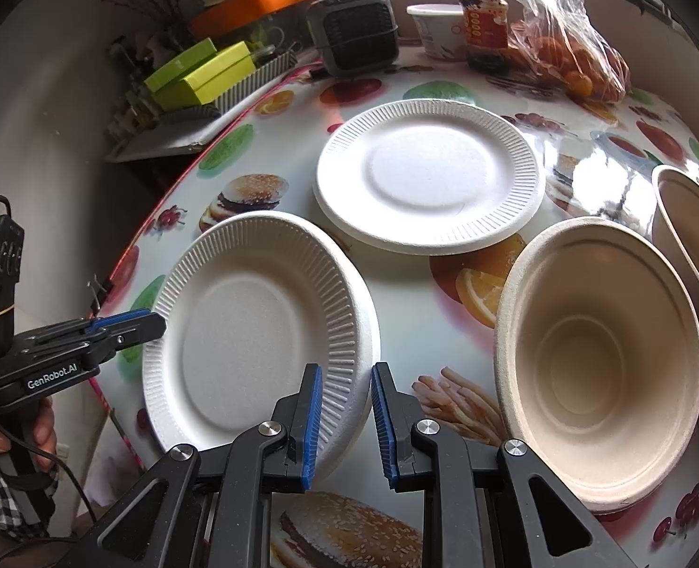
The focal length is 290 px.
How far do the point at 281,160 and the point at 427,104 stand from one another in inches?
6.02

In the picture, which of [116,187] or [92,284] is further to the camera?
[116,187]

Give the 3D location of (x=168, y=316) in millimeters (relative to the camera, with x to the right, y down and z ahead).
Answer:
(-130, 22, 179)

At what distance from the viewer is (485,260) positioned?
0.161 metres

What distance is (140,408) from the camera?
175 mm

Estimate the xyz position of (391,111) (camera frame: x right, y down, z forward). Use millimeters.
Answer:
(40, -160, 232)

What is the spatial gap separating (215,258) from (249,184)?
0.121 metres

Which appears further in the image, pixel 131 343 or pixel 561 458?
pixel 131 343

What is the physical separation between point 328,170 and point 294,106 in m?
0.203

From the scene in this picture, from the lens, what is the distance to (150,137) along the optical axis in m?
0.569

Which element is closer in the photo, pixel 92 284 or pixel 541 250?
pixel 541 250

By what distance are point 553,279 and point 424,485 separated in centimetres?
10.9

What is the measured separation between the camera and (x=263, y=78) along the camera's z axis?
1.467ft

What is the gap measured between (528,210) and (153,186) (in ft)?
3.775

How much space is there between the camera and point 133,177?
32.23 inches

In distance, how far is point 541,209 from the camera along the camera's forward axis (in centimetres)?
16.7

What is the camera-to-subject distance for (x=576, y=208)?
0.159 metres

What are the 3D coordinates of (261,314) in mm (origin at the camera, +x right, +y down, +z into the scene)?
(-51, 17, 162)

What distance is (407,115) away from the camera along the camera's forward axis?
0.230 m

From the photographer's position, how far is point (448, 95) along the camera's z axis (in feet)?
0.860

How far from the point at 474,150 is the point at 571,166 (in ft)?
0.298

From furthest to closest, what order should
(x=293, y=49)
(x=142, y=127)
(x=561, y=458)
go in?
(x=142, y=127), (x=293, y=49), (x=561, y=458)

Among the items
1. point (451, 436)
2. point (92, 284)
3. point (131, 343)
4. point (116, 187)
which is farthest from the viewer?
point (116, 187)
